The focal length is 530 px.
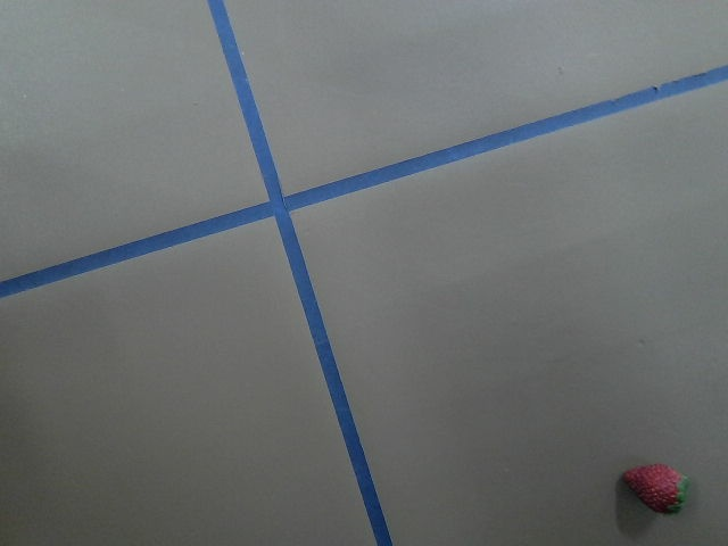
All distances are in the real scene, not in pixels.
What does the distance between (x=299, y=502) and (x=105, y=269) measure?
0.20 meters

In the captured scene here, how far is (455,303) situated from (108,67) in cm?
27.3

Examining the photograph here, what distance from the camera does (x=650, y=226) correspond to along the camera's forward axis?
14.08 inches

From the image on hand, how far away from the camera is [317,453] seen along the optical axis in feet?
1.15

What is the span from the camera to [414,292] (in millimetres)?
351

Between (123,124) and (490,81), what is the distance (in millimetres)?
242

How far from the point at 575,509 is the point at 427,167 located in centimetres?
25.1

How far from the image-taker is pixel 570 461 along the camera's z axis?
0.36m

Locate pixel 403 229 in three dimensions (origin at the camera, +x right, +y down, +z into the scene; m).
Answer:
(0.025, -0.031, 0.350)

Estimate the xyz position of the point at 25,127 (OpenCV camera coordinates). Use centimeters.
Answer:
(-21.8, -9.5, 33.9)

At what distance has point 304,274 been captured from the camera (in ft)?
1.14

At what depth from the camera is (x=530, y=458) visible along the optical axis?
14.01 inches

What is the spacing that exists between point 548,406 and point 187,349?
0.24 m

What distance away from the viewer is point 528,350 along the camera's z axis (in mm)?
355

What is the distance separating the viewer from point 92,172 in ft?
1.12

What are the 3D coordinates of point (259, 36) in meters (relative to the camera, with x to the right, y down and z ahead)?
(-0.068, -0.156, 0.345)

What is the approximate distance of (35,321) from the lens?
0.34m

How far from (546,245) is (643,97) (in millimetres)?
120
